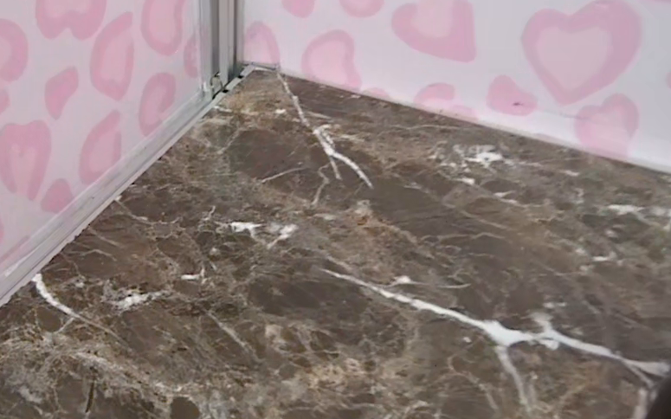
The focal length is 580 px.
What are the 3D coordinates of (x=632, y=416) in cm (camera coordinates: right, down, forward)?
(13.5, 9.4, 31.9)

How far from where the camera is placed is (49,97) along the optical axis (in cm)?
39.4

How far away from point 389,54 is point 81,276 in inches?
13.10

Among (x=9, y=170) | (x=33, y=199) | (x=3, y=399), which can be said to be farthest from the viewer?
(x=33, y=199)

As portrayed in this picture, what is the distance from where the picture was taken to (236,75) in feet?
1.95

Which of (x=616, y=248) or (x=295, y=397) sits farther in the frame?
(x=616, y=248)

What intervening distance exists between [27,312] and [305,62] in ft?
1.18

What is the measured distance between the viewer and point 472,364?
1.073 feet

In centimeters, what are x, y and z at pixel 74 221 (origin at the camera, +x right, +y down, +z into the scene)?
(-18.6, 0.8, 38.5)

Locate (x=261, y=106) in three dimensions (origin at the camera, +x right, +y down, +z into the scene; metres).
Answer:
(-0.067, -0.083, 0.502)

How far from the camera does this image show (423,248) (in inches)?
15.38

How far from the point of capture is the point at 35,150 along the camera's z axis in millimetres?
393

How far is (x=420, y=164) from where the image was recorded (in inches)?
18.10

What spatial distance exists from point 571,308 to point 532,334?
0.03m

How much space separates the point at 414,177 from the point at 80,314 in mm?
252

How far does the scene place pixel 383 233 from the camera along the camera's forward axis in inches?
15.65

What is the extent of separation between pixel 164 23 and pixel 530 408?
1.295 ft

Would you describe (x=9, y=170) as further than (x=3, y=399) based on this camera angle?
Yes

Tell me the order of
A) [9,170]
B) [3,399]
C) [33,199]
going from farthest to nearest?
[33,199] > [9,170] > [3,399]

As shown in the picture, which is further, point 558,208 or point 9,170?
point 558,208

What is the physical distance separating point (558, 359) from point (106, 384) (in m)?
0.24

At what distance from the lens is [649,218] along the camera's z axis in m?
0.44

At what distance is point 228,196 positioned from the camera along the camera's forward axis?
1.338 ft
